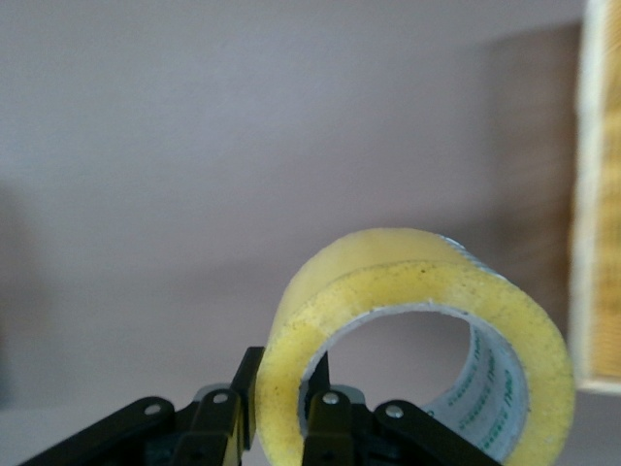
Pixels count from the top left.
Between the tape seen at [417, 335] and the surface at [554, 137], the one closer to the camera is the surface at [554, 137].
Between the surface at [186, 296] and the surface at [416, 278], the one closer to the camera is the surface at [416, 278].
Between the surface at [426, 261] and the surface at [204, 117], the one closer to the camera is the surface at [426, 261].
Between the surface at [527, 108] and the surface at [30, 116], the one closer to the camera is the surface at [527, 108].
